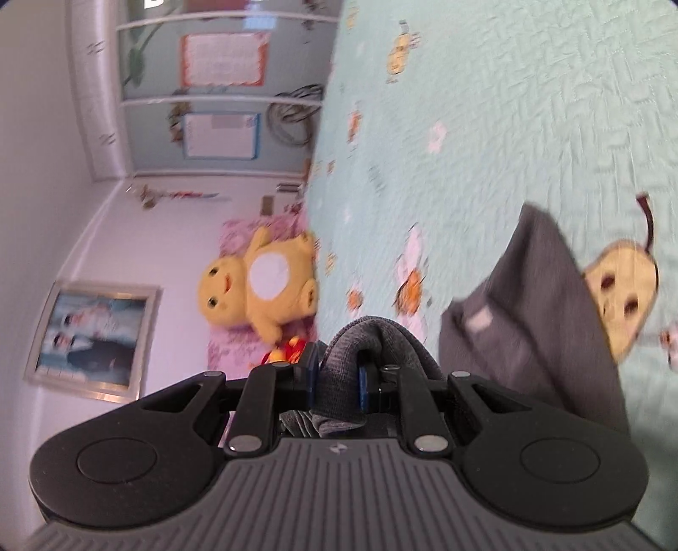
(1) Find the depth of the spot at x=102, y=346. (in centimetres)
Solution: 142.8 cm
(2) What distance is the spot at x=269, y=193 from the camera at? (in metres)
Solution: 2.439 m
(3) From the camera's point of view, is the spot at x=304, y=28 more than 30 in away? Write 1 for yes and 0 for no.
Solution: 1
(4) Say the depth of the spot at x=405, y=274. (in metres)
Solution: 0.517 m
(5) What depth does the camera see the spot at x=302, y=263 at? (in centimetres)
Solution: 143.0 cm
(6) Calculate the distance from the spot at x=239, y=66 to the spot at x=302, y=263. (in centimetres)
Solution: 156.3 cm
